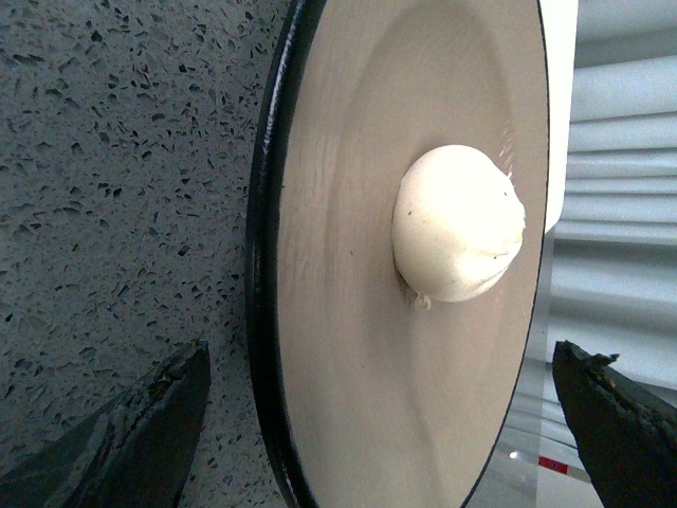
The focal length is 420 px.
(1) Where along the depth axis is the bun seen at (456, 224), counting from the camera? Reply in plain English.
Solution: Close to 133 mm.
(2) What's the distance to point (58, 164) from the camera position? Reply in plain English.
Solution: 84 mm, roughly.
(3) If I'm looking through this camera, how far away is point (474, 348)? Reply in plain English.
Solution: About 211 mm.
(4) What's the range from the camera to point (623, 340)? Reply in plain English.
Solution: It's roughly 562 mm from the lens.
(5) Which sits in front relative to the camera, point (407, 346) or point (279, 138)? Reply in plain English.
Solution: Point (279, 138), I think.
